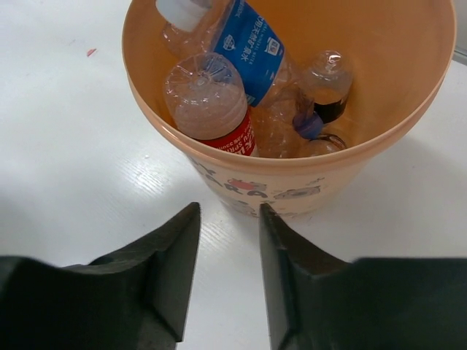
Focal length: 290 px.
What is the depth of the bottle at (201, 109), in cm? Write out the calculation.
Physical size ≈ 5.8 cm
Edges: (172, 116), (245, 101)
Size in pixels = sqrt((245 - 172)^2 + (116 - 101)^2) = 75 px
Distance = focal length * physical size / size in pixels = 290 * 5.8 / 75 = 22.4 cm
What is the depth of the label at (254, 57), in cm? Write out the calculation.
Physical size ≈ 7.0 cm
Edges: (228, 17), (271, 83)
Size in pixels = sqrt((271 - 228)^2 + (83 - 17)^2) = 79 px
Distance = focal length * physical size / size in pixels = 290 * 7.0 / 79 = 25.7 cm
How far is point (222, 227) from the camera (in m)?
0.396
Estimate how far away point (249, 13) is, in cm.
26.2
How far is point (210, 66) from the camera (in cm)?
21.5
